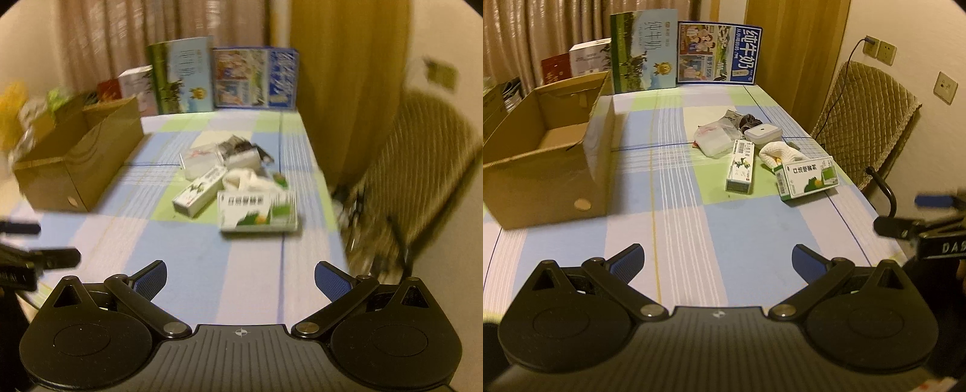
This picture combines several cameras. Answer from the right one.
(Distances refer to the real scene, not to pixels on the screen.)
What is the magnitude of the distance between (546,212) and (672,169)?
0.759 feet

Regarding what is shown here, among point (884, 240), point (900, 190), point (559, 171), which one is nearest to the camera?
point (559, 171)

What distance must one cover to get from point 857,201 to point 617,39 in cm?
74.7

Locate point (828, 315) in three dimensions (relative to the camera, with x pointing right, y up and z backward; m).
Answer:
(0.032, -0.036, -0.053)

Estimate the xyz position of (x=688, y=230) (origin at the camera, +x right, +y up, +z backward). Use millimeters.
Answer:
(-42, -55, -309)

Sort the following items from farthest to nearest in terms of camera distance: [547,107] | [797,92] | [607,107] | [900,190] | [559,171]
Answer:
[797,92]
[900,190]
[547,107]
[607,107]
[559,171]

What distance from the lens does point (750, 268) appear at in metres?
0.274

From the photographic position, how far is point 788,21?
0.684 m

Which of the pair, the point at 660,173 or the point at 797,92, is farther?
the point at 797,92

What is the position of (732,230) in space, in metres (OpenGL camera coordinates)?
(0.020, -0.056, -0.316)

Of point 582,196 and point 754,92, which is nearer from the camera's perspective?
point 582,196

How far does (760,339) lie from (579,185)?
0.920 feet

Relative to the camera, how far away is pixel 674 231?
306mm

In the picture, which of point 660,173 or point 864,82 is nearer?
point 660,173

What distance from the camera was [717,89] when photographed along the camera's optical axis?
2.284ft

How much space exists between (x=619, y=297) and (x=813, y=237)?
12.12 inches

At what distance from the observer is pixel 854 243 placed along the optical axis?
30.6cm

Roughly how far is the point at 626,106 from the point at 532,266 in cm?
50.0

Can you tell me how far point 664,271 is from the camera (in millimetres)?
260

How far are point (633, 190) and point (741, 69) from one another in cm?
60.0

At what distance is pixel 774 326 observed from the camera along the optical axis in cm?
5.3

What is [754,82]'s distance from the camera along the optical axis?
759mm

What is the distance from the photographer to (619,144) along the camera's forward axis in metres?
0.441
